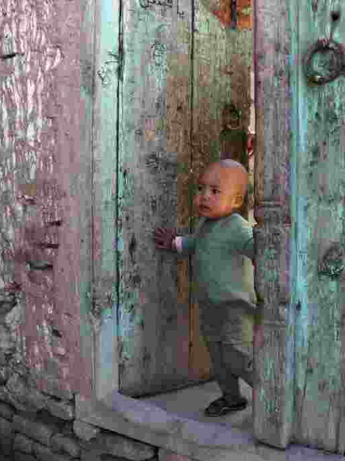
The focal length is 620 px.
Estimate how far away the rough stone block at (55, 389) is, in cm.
274.6
